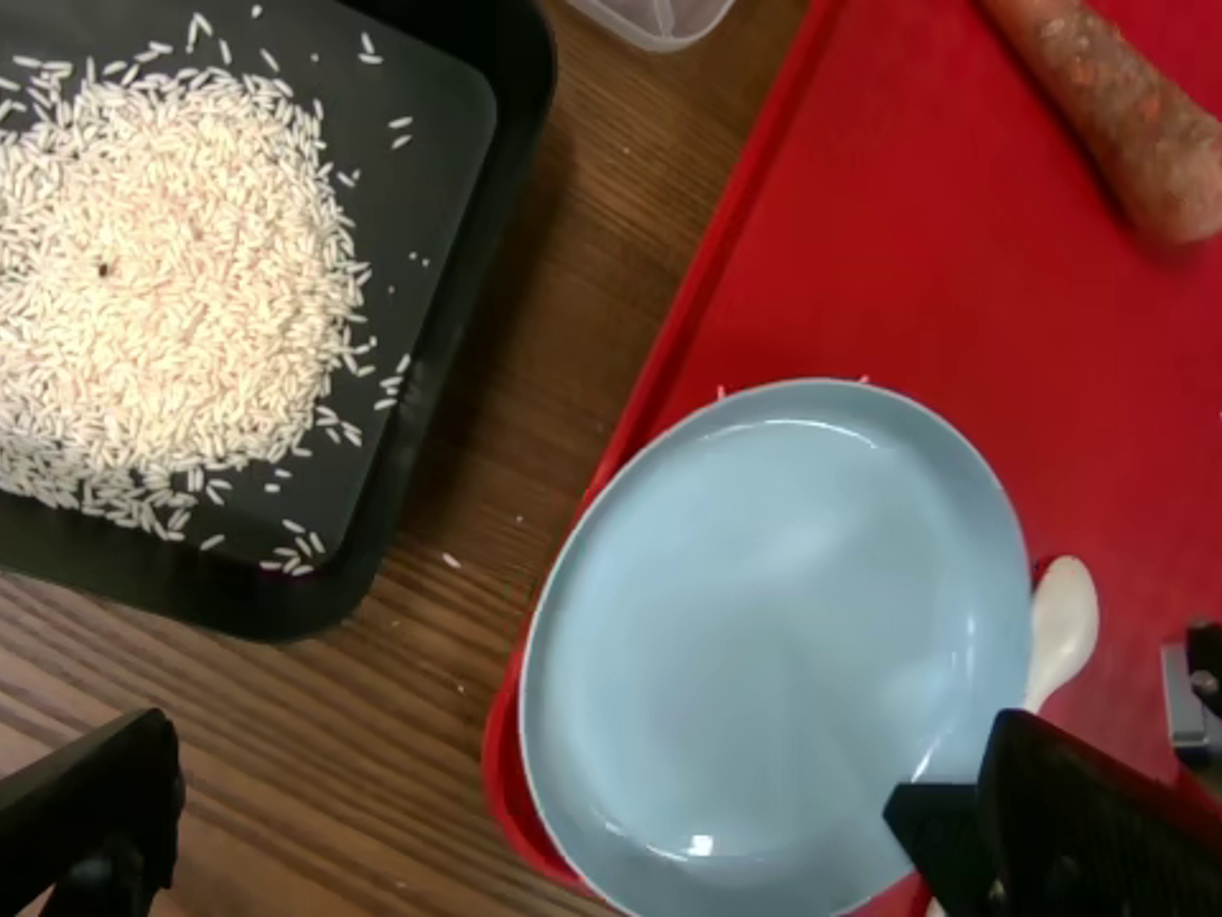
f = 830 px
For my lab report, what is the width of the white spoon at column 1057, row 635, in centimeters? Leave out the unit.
2.3

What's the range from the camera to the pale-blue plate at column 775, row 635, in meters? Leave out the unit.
0.288

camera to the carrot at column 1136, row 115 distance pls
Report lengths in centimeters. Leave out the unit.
27.9

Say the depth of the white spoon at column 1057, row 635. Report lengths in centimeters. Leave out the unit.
31.1

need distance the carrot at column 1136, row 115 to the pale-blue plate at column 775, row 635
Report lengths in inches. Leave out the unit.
8.5

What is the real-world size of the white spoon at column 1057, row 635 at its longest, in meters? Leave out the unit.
0.049

